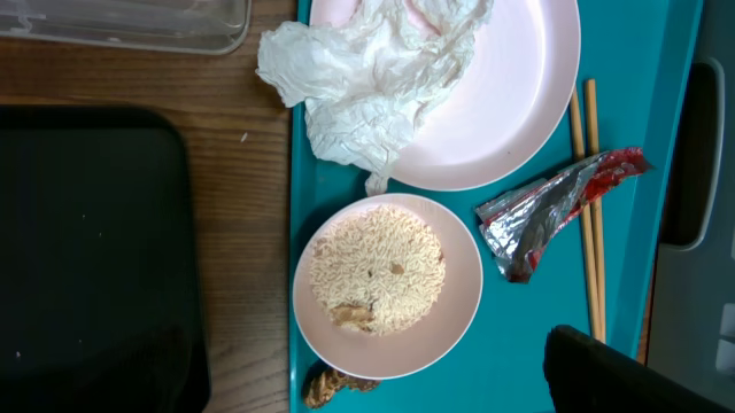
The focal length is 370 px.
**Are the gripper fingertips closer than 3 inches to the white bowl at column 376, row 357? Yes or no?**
no

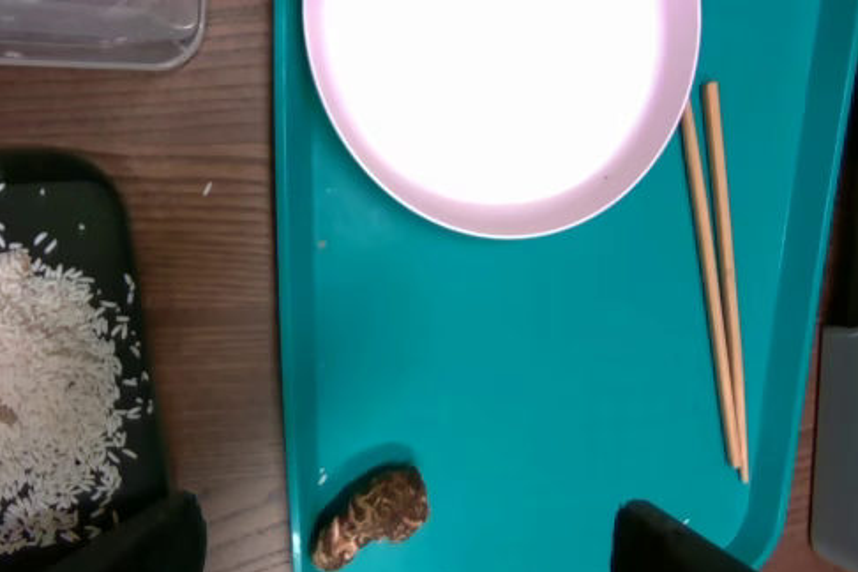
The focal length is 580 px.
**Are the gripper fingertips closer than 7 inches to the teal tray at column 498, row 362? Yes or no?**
no

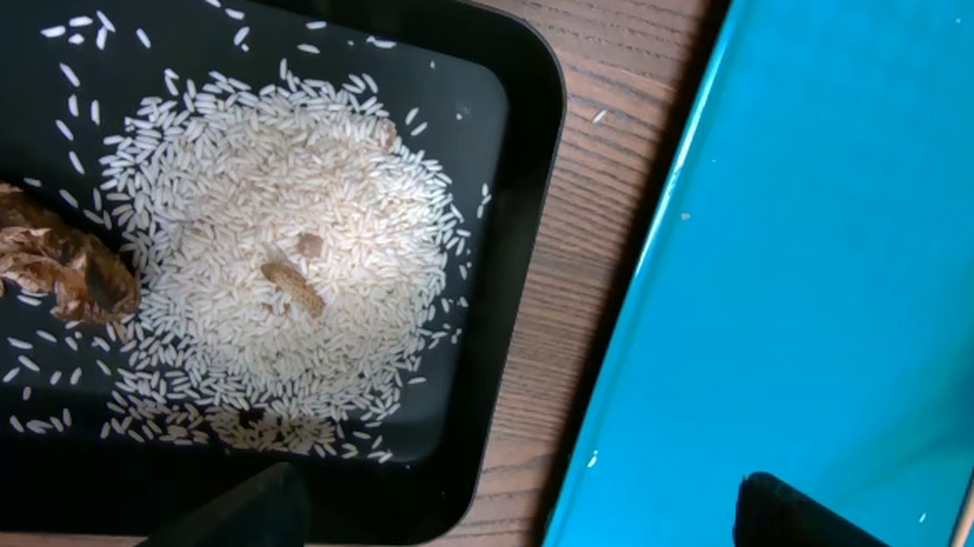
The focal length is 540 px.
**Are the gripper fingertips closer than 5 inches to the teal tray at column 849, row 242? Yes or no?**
no

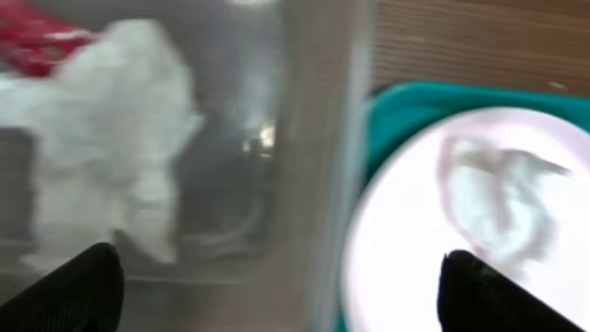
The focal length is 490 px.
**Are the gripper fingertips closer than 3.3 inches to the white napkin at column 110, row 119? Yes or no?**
no

